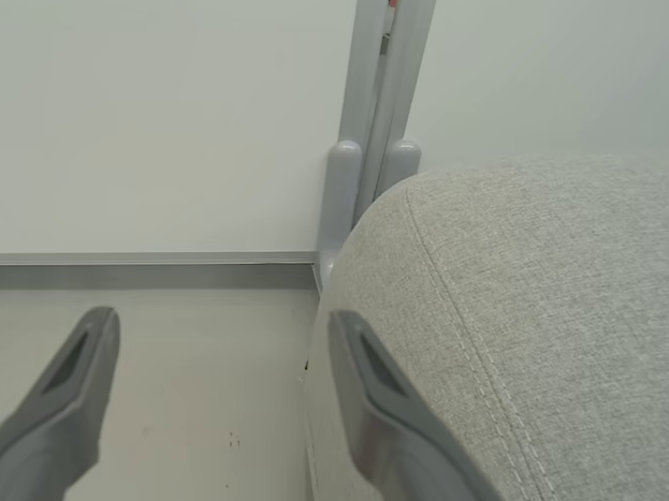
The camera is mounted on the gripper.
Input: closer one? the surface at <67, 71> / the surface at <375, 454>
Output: The surface at <375, 454> is nearer the lens.
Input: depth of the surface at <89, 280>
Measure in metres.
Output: I'd estimate 0.686 m.
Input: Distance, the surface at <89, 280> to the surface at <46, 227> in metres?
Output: 0.112 m
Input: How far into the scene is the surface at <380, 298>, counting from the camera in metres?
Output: That's 0.305 m.
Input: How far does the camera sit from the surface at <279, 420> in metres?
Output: The surface at <279, 420> sits about 0.557 m away.
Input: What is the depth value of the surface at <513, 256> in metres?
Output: Looks like 0.277 m.
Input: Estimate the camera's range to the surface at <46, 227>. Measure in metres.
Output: Close to 0.601 m.
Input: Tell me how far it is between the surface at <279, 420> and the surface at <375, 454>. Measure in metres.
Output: It comes to 0.496 m.
